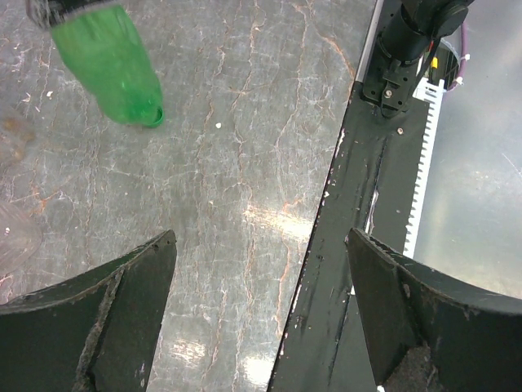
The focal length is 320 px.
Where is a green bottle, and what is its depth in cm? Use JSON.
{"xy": [99, 44], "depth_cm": 21.6}
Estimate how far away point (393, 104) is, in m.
0.431
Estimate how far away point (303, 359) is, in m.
0.346
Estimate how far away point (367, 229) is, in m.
0.391
